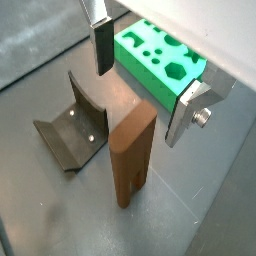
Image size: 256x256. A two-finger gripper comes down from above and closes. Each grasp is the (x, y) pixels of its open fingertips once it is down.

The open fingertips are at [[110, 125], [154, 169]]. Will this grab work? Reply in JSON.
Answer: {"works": true}

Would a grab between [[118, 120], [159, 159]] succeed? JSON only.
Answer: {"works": true}

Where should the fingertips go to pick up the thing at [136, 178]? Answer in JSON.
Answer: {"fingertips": [[99, 160], [161, 128]]}

